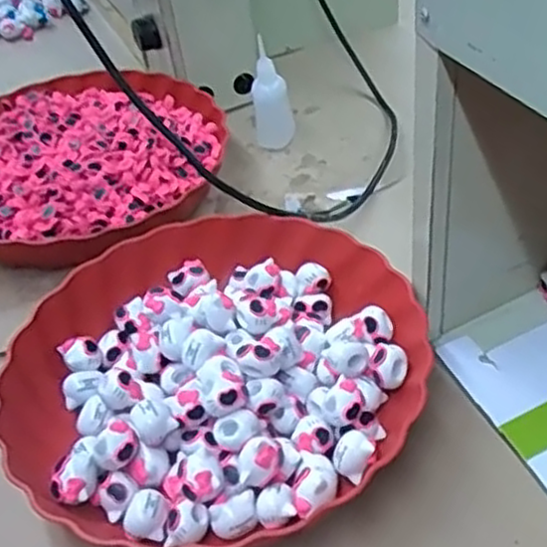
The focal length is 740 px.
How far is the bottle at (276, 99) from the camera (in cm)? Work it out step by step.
Opposite edges: (259, 33), (272, 150)
Actual size: about 10.6 cm
Size in pixels = sqrt((272 - 259)^2 + (150 - 33)^2) = 118 px
Depth = focal length * actual size / size in pixels = 740 * 10.6 / 118 = 66.5 cm
